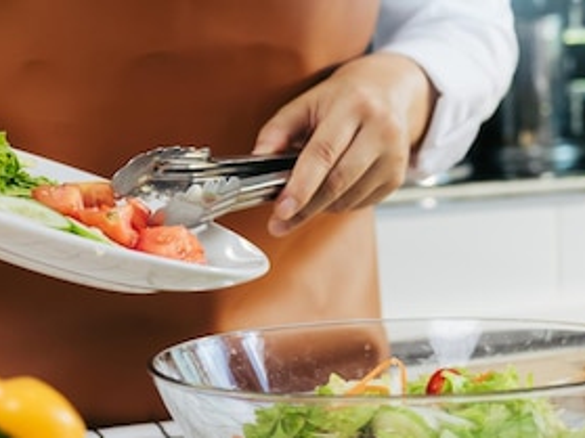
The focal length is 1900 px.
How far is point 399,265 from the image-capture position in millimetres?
2393

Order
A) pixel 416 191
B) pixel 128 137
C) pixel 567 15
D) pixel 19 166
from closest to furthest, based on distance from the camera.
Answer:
pixel 19 166 < pixel 128 137 < pixel 416 191 < pixel 567 15

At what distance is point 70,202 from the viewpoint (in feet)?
3.72

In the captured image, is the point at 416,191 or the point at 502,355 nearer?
the point at 502,355

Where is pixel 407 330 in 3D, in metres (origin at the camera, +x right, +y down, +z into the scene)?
(0.08, 0.07, 1.25)

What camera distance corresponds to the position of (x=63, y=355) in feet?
4.75

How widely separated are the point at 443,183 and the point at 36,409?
1.71m

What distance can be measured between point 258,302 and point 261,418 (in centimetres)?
47

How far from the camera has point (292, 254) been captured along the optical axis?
1494mm

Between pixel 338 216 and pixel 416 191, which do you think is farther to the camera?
pixel 416 191

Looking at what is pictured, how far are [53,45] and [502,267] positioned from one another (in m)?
1.15

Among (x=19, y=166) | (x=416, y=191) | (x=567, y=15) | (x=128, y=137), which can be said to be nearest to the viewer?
(x=19, y=166)

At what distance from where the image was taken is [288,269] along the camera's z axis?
1.50 m

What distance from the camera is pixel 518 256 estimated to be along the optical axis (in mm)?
2467

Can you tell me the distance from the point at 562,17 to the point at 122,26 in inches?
69.5

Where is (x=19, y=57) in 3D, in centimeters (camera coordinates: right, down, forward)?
(-20, -12, 143)

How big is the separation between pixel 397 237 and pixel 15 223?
1.36 m

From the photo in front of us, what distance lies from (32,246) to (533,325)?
0.37 m

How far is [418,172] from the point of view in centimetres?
156

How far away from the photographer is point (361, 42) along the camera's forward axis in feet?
4.99

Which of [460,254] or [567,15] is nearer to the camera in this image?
[460,254]

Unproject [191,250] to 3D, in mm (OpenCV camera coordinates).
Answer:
(-58, 18, 1107)

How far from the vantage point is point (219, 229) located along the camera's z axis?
3.89 feet
